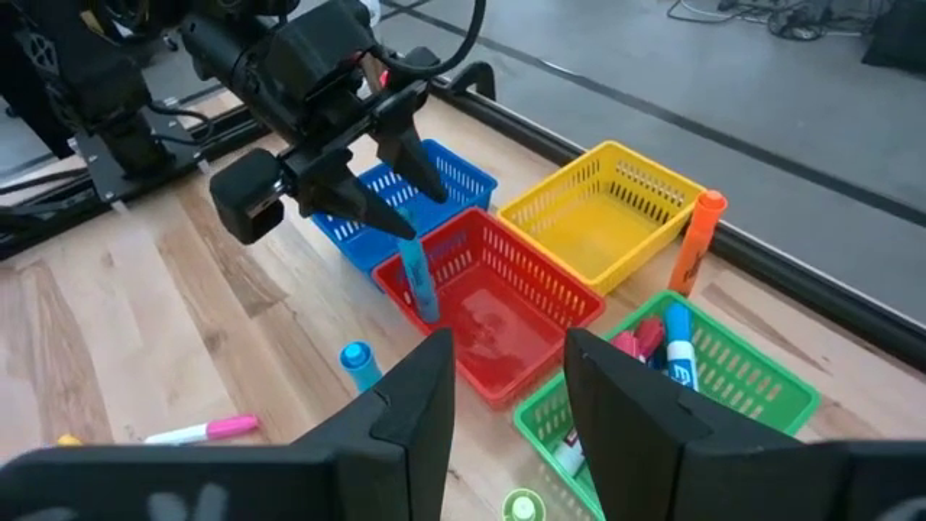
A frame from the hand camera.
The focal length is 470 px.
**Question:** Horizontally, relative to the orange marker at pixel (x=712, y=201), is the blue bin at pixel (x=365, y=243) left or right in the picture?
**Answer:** left

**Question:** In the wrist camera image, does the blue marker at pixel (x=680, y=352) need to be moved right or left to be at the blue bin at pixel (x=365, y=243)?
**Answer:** left

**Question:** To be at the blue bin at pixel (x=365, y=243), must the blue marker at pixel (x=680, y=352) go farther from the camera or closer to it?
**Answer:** farther

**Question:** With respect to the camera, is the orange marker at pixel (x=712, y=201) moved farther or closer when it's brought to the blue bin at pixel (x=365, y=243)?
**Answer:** farther

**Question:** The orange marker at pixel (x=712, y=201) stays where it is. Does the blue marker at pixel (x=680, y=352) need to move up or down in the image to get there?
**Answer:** up

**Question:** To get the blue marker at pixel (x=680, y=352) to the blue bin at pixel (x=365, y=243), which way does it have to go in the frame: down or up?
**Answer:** up

